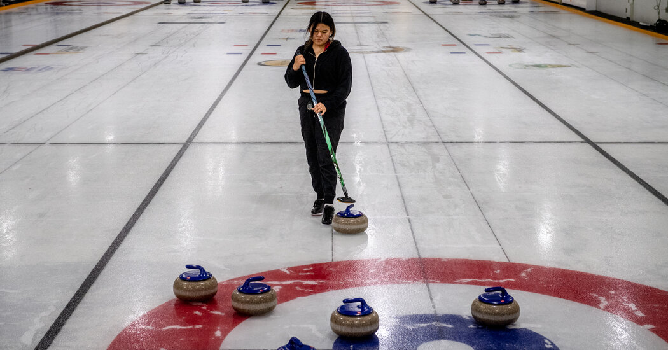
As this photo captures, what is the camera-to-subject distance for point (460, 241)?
4.93 meters

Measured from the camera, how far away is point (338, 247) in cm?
484

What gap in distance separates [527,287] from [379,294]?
0.87 metres

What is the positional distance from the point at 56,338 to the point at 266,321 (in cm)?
105

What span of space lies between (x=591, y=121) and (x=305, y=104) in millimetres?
4597

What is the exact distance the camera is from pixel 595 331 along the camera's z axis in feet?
11.9

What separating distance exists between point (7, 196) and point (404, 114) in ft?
15.8

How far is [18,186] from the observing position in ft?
20.3

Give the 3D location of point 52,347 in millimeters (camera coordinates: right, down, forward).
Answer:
(-1378, 846, 3506)

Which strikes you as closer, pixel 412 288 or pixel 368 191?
pixel 412 288

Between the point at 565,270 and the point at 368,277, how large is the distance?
123 cm

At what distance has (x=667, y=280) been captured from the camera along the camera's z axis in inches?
168

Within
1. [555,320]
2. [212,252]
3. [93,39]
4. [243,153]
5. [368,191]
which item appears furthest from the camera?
[93,39]

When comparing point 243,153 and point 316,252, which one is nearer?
point 316,252

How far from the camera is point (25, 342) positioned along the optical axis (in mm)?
3562

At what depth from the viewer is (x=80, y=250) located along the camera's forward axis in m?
4.80

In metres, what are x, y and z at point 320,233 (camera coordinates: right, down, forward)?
(-0.09, 0.42, 5.14)

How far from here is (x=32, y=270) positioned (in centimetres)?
447

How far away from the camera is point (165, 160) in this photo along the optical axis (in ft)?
23.0

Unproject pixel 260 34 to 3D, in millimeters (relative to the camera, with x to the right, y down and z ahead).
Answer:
(-1820, -3490, 17734)

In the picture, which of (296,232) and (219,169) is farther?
(219,169)

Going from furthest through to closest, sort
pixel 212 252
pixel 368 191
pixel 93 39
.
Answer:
pixel 93 39 > pixel 368 191 > pixel 212 252

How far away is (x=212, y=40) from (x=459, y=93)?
25.6ft
